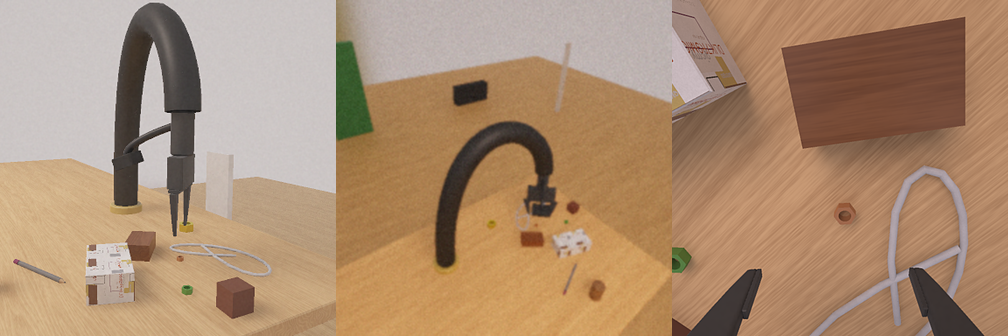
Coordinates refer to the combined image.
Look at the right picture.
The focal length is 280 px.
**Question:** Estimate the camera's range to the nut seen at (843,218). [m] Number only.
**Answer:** 0.194

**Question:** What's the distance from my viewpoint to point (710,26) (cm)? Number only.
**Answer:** 15.2

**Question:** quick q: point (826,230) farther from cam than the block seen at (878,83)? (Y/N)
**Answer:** Y.

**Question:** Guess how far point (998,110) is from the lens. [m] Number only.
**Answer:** 0.168

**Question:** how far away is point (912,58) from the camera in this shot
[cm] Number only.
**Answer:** 13.1

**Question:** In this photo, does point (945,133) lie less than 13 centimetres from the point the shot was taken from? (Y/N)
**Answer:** N.

